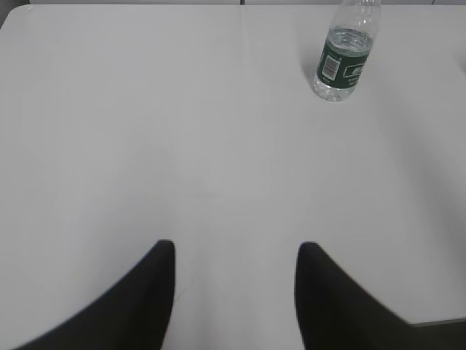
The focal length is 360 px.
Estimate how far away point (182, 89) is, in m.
0.520
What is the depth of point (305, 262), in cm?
10.7
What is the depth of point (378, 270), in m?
0.354
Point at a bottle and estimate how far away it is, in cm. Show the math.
Position in the image: (352, 34)
Edges: (325, 40), (367, 54)
Apparent size = √((367 - 325)² + (54 - 40)²) = 44 px
Actual size ≈ 5.6 cm
Depth = focal length × actual size / apparent size = 360 × 5.6 / 44 = 45.8 cm
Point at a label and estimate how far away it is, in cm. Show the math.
Position in the image: (338, 71)
Edges: (319, 61), (360, 72)
Apparent size = √((360 - 319)² + (72 - 61)²) = 42 px
Actual size ≈ 5.5 cm
Depth = focal length × actual size / apparent size = 360 × 5.5 / 42 = 47.1 cm
